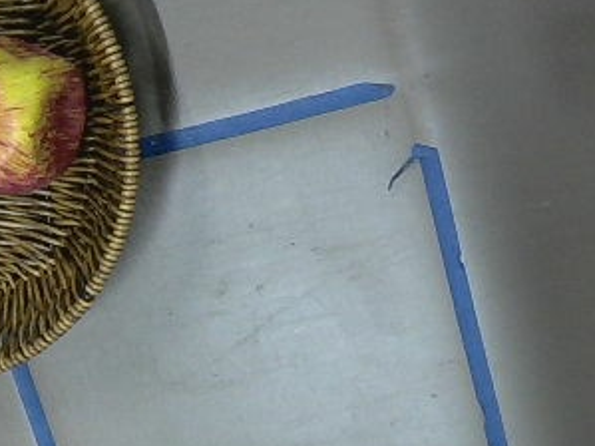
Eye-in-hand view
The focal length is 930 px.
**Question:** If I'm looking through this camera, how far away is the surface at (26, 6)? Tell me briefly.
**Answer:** About 47.0 centimeters from the camera.

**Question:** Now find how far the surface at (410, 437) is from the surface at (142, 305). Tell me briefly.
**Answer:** Straight line: 15.8 centimeters.

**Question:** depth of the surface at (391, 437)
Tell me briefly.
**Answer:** 49.4 centimeters or so.

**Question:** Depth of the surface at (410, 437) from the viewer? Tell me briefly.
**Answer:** Roughly 49.2 centimeters.

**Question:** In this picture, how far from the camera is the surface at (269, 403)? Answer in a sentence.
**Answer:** The camera is 50.1 centimeters from the surface at (269, 403).

